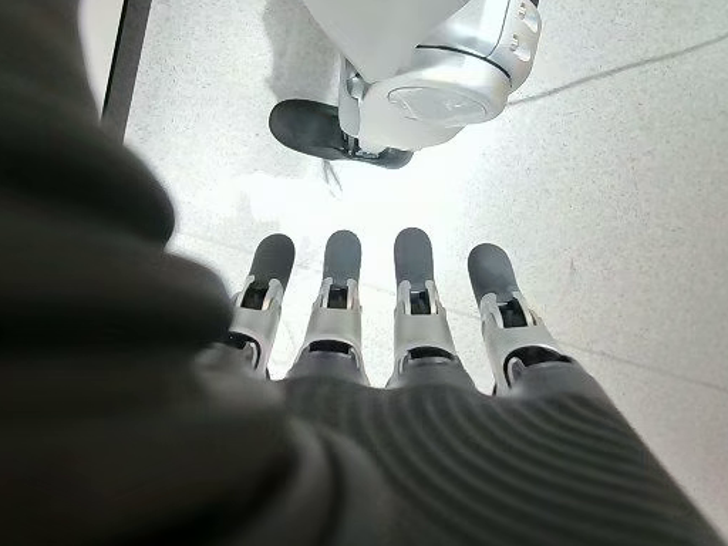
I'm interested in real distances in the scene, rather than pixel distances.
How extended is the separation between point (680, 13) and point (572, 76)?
13.8 cm

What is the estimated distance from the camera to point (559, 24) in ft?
1.60

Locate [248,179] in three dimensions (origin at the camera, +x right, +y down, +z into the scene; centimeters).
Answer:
(-14.6, -11.7, 52.1)

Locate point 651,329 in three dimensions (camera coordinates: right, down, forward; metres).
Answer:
(0.372, 0.072, 0.575)

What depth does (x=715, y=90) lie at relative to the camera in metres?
0.51

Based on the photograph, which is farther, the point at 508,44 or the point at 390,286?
the point at 390,286

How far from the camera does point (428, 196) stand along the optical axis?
1.740ft

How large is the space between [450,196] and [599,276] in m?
0.22

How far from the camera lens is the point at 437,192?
1.737ft

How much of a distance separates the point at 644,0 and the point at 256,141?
478 millimetres

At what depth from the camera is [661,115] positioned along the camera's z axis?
1.690 ft

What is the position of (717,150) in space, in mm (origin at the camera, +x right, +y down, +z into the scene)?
(425, -149, 525)

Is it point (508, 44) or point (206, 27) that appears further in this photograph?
point (206, 27)

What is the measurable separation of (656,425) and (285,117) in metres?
0.63

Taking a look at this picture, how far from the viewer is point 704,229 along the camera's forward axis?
54.7cm

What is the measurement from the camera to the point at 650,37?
494 mm

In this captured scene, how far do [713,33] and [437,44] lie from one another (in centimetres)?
47.8

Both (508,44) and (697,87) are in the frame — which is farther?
(697,87)

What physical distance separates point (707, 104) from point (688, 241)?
0.538 feet

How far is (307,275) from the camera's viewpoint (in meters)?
0.55

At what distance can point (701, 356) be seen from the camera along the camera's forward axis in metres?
0.58
